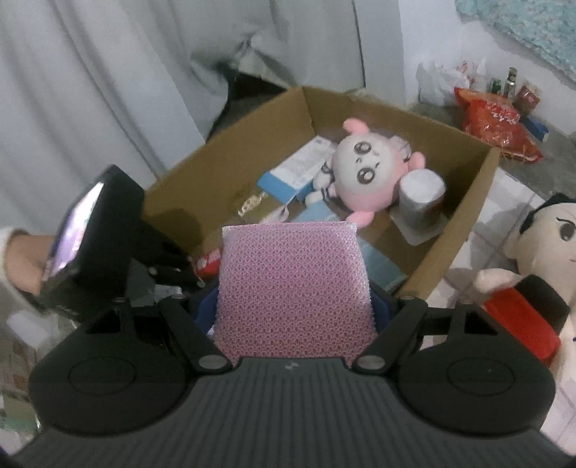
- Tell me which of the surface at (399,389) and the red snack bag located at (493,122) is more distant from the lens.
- That's the red snack bag located at (493,122).
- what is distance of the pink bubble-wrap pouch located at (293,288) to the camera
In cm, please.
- It's about 10.9 centimeters away.
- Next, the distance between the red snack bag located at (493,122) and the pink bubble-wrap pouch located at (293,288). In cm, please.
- Somewhere around 116.8 centimeters.
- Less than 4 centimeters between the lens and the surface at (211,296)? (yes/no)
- no
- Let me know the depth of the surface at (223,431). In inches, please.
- Maybe 1.4 inches.
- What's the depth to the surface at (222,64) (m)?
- About 1.064 meters.
